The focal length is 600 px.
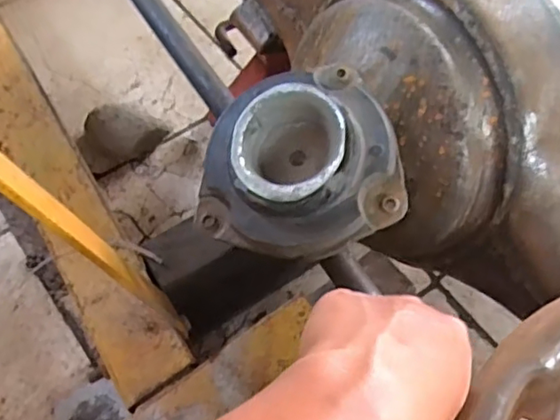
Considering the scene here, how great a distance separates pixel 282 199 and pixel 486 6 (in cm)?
19.0

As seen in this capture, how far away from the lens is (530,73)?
1.303 ft

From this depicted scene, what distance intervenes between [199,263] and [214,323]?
62mm

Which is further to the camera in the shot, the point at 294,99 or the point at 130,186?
the point at 130,186

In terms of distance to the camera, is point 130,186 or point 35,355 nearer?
point 35,355

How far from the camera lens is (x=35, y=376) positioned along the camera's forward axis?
2.337ft

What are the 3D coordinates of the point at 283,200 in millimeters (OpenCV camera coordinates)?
(2, -6, 371)

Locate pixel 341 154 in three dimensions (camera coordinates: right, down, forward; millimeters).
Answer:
(38, -34, 369)

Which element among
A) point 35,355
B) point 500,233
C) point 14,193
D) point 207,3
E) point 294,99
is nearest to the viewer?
point 14,193

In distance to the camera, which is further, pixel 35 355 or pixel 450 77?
pixel 35 355

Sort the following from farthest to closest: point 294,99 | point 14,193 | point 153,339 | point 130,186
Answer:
1. point 130,186
2. point 153,339
3. point 294,99
4. point 14,193

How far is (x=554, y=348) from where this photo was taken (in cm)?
35.4

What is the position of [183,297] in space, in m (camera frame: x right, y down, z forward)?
(-0.096, 0.086, 0.603)

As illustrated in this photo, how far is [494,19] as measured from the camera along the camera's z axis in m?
0.40

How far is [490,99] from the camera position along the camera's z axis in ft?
1.32

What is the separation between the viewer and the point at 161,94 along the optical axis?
90.0cm

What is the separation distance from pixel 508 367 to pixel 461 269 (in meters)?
0.14

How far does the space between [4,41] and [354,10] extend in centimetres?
48.0

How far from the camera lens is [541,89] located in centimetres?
40.2

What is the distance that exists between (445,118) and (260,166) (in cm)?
12.9

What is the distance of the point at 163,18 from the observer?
19.70 inches

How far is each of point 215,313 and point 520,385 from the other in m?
0.33

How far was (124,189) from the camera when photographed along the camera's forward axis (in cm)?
82.9
